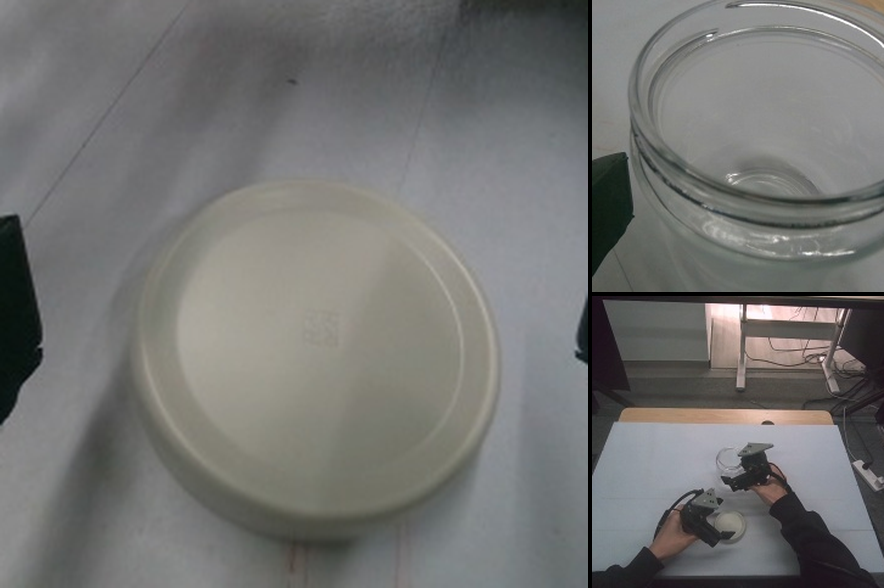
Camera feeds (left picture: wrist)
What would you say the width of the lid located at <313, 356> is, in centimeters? About 8.2 centimeters, judging by the image.
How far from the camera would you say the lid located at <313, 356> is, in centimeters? Roughly 11.8 centimeters from the viewpoint.
